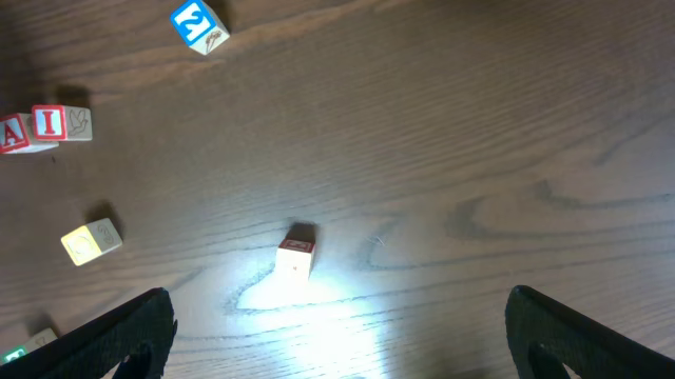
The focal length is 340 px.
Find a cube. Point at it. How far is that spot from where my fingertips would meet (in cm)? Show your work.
Where the fingertips would meet: pixel (333, 313), depth ≈ 9.5 cm
Cube: pixel (61, 124), depth ≈ 29.3 cm
Ahead = object depth - fingertip depth = 29.3 - 9.5 = 19.8 cm
Right of the fingertips ≈ -23.6 cm
Down from the fingertips ≈ -9.0 cm
Distance = √(ahead² + right² + down²) = √(19.8² + (-23.6)² + (-9.0)²) = 32.1 cm
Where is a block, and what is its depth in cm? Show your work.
Pixel: (92, 240)
Edges: (84, 225), (98, 256)
Span in the image = √((98 - 84)² + (256 - 225)²) = 34 px
Actual span ≈ 3.0 cm
Depth = focal length × actual span / span in the image = 340 × 3.0 / 34 = 30.0 cm
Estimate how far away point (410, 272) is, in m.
0.320
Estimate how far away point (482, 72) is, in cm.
29.0
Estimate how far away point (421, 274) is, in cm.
32.0
